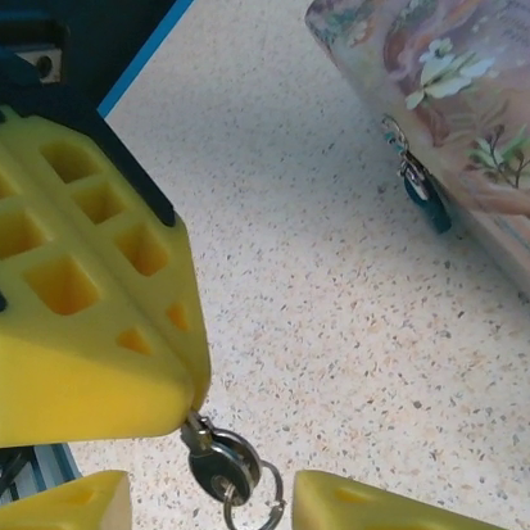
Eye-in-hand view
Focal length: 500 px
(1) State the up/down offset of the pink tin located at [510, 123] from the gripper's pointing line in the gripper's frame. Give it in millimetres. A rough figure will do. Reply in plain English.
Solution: The vertical component of the pink tin located at [510, 123]'s offset from the gripper axis, in the wrist image, is 53 millimetres up.
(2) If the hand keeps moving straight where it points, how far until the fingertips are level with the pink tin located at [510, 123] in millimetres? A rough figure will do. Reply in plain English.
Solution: The along-axis distance from the fingertips to the pink tin located at [510, 123] works out to 113 millimetres.
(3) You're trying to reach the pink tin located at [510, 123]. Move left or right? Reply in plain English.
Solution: Compared with the jaws, the pink tin located at [510, 123] is off to the right.
